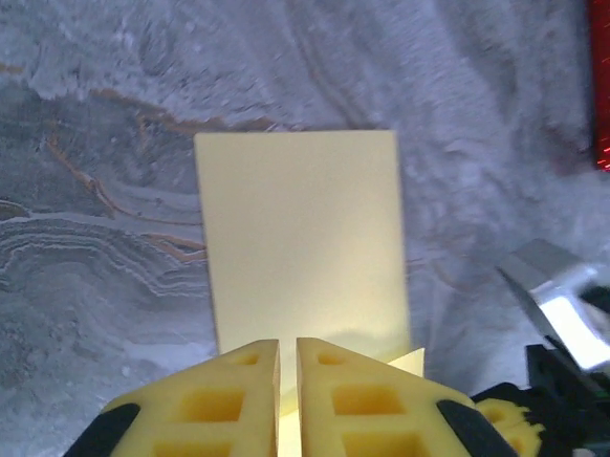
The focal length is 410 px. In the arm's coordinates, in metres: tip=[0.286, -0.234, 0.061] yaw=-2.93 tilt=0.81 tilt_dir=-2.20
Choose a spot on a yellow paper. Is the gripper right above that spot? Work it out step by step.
Yellow paper: pixel (301, 205)
Where the gripper would land: (192, 322)
Gap right in the image ≈ 0.045 m
Gap up in the image ≈ 0.038 m
Image right, in the arm's axes = (cos(yaw), sin(yaw)) = (cos(-2.93), sin(-2.93)) = (-0.978, -0.210)
Image up, in the arm's axes = (-sin(yaw), cos(yaw)) = (0.210, -0.978)
Move = gap right × image right + gap up × image up = 0.045 × (-0.978, -0.210) + 0.038 × (0.210, -0.978) = (-0.036, -0.047) m
Target = tip + move = (0.286, -0.234) + (-0.036, -0.047) = (0.250, -0.281) m
Distance to move = √((-0.036)² + (-0.047)²) = 0.059 m
Lined up (within 0.02 m)? 0.059 ≥ 0.02, so no
